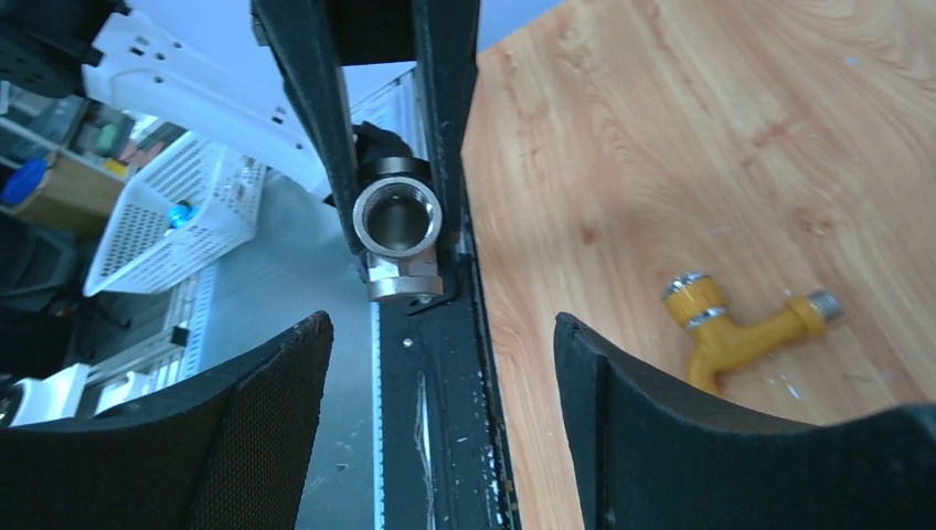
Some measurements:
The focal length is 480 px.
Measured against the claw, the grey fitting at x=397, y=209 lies left.
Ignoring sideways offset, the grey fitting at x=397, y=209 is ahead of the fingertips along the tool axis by 3 cm.
